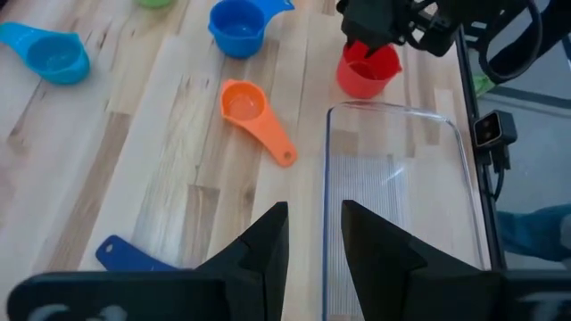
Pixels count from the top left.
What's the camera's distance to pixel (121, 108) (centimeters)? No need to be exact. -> 38 centimeters.
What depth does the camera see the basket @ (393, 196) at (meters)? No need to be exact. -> 0.39 meters.
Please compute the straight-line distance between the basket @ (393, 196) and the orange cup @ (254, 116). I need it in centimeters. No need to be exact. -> 22 centimeters.
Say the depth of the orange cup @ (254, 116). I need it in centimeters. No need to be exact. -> 39 centimeters.
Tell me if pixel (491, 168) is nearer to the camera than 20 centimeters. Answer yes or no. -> No.
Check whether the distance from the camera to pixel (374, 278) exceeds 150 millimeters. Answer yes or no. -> No.
